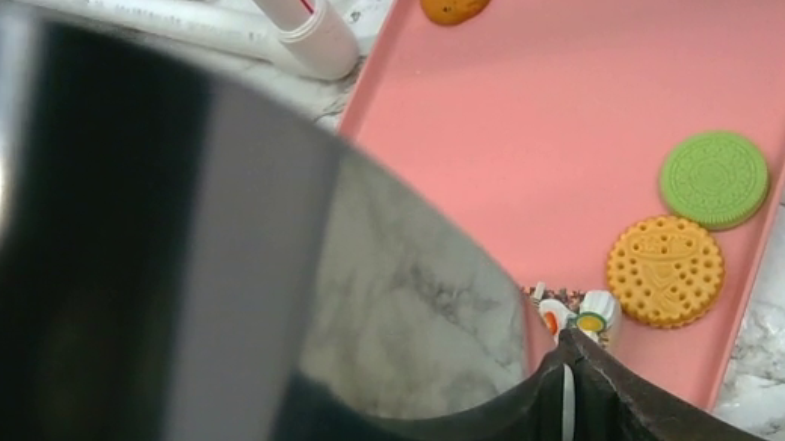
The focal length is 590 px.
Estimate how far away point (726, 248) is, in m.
0.254
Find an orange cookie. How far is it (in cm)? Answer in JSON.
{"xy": [664, 266], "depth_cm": 25.1}
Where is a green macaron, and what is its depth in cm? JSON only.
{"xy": [714, 178], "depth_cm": 25.7}
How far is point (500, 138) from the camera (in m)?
0.303
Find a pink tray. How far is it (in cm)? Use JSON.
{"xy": [533, 118], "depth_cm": 30.1}
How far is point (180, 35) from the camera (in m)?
0.376
